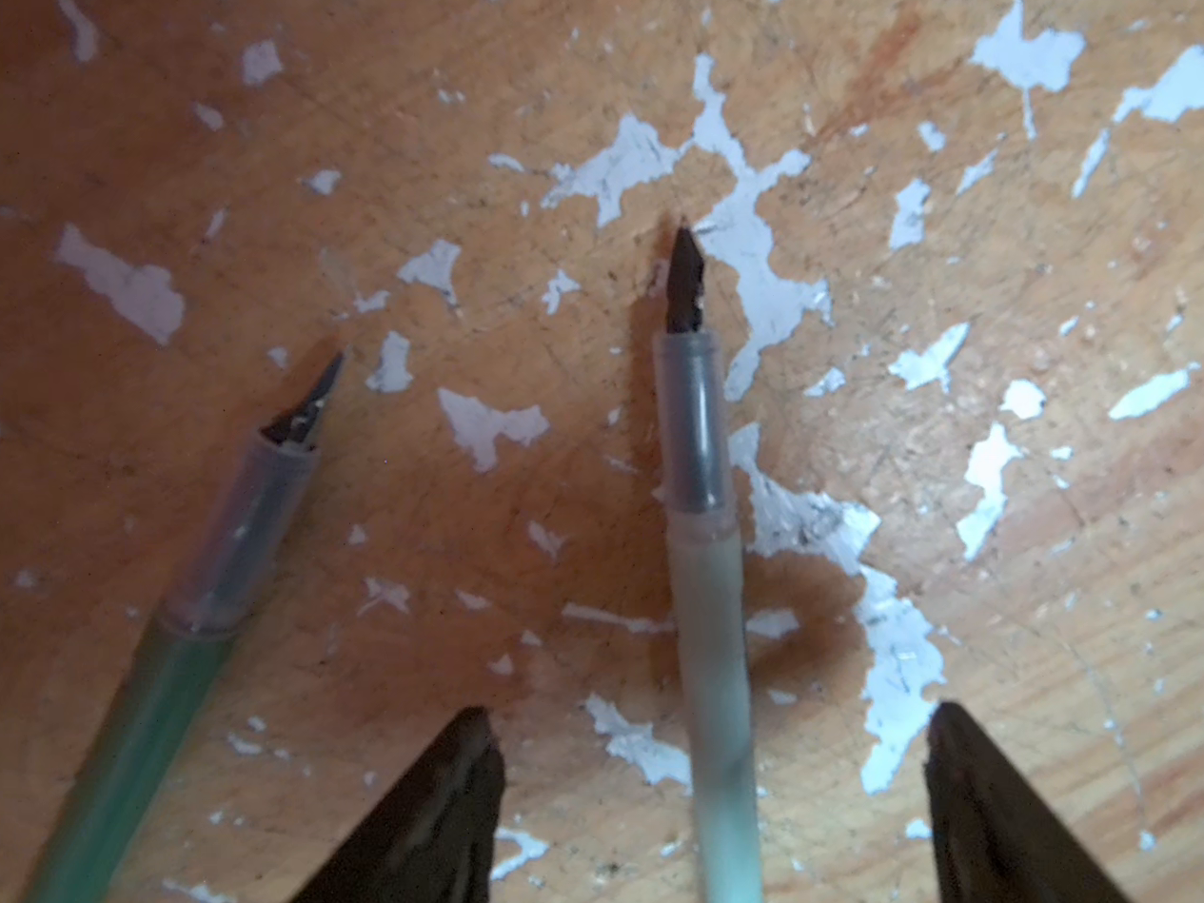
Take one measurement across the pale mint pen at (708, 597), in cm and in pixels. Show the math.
Actual size ≈ 1.1 cm
Edges: (673, 601), (742, 594)
Apparent size = sqrt((742 - 673)^2 + (601 - 594)^2) = 69 px
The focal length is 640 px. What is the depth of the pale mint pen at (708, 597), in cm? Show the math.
Distance from the camera = focal length * actual size / apparent size = 640 * 1.1 / 69 = 10.2 cm
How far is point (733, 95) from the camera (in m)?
0.097
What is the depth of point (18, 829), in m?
0.106
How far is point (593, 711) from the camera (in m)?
0.112
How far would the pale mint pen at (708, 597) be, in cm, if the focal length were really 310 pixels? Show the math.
Distance from the camera = focal length * actual size / apparent size = 310 * 1.1 / 69 = 4.9 cm
